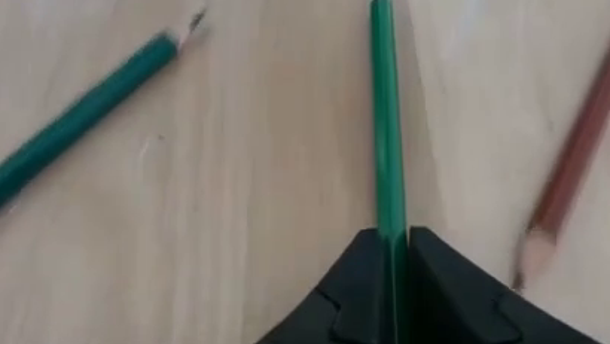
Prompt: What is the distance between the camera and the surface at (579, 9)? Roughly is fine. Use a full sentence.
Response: Along the camera's viewing axis, the surface at (579, 9) is 12 cm out.

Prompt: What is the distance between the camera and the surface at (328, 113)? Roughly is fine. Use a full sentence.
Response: Along the camera's viewing axis, the surface at (328, 113) is 11 cm out.

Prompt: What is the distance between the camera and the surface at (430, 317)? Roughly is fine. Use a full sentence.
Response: Along the camera's viewing axis, the surface at (430, 317) is 8 cm out.

